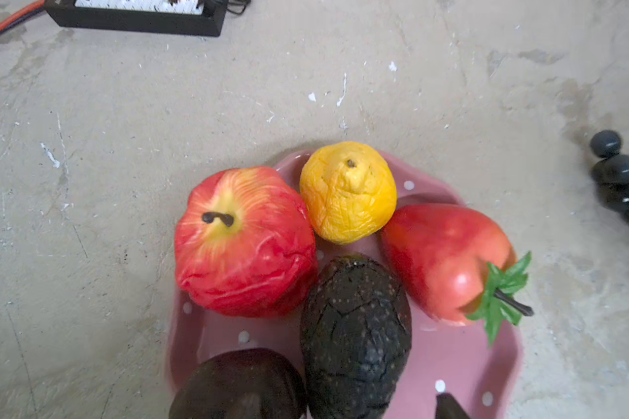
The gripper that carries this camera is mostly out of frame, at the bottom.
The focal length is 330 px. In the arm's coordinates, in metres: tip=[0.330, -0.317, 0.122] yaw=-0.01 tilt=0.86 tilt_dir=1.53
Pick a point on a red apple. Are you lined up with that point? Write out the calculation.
Red apple: pixel (243, 242)
Spot straight below the gripper: (343, 400)
Gap right in the image ≈ -0.044 m
Gap up in the image ≈ 0.060 m
Image right, in the arm's axes = (cos(yaw), sin(yaw)) = (cos(-0.01), sin(-0.01)) = (1.000, -0.010)
Image up, in the arm's axes = (-sin(yaw), cos(yaw)) = (0.010, 1.000)
Move = gap right × image right + gap up × image up = -0.044 × (1.000, -0.010) + 0.060 × (0.010, 1.000) = (-0.043, 0.060) m
New position = tip + move = (0.330, -0.317) + (-0.043, 0.060) = (0.287, -0.257) m
Length of the move = √((-0.043)² + 0.060²) = 0.074 m
Lined up (within 0.02 m)? 0.074 ≥ 0.02, so no
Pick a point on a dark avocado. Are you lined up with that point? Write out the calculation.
Dark avocado: pixel (353, 344)
Spot straight below the gripper: (343, 400)
Gap right in the image ≈ 0.004 m
Gap up in the image ≈ 0.021 m
Image right, in the arm's axes = (cos(yaw), sin(yaw)) = (cos(-0.01), sin(-0.01)) = (1.000, -0.010)
Image up, in the arm's axes = (-sin(yaw), cos(yaw)) = (0.010, 1.000)
Move = gap right × image right + gap up × image up = 0.004 × (1.000, -0.010) + 0.021 × (0.010, 1.000) = (0.004, 0.021) m
New position = tip + move = (0.330, -0.317) + (0.004, 0.021) = (0.334, -0.296) m
Length of the move = √(0.004² + 0.021²) = 0.021 m
Lined up (within 0.02 m)? 0.021 ≥ 0.02, so no
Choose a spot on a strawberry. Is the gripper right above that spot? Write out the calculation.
Strawberry: pixel (444, 263)
Spot straight below the gripper: (343, 400)
Gap right in the image ≈ 0.048 m
Gap up in the image ≈ 0.056 m
Image right, in the arm's axes = (cos(yaw), sin(yaw)) = (cos(-0.01), sin(-0.01)) = (1.000, -0.010)
Image up, in the arm's axes = (-sin(yaw), cos(yaw)) = (0.010, 1.000)
Move = gap right × image right + gap up × image up = 0.048 × (1.000, -0.010) + 0.056 × (0.010, 1.000) = (0.049, 0.056) m
New position = tip + move = (0.330, -0.317) + (0.049, 0.056) = (0.379, -0.261) m
Length of the move = √(0.049² + 0.056²) = 0.074 m
Lined up (within 0.02 m)? 0.074 ≥ 0.02, so no
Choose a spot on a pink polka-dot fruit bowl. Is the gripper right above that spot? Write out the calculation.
Pink polka-dot fruit bowl: pixel (453, 354)
Spot straight below the gripper: (343, 400)
Gap right in the image ≈ 0.065 m
Gap up in the image ≈ 0.020 m
Image right, in the arm's axes = (cos(yaw), sin(yaw)) = (cos(-0.01), sin(-0.01)) = (1.000, -0.010)
Image up, in the arm's axes = (-sin(yaw), cos(yaw)) = (0.010, 1.000)
Move = gap right × image right + gap up × image up = 0.065 × (1.000, -0.010) + 0.020 × (0.010, 1.000) = (0.065, 0.019) m
New position = tip + move = (0.330, -0.317) + (0.065, 0.019) = (0.395, -0.298) m
Length of the move = √(0.065² + 0.019²) = 0.068 m
Lined up (within 0.02 m)? 0.068 ≥ 0.02, so no
